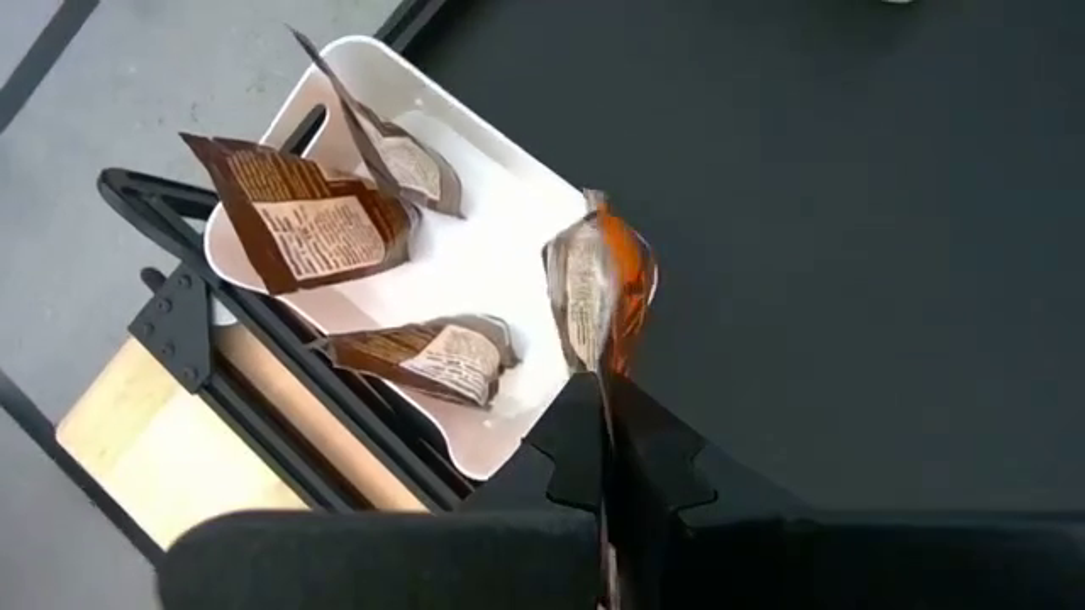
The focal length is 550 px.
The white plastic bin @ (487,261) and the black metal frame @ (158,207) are 201mm apart.
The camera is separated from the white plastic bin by 331mm.
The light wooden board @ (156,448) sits 367mm from the camera.
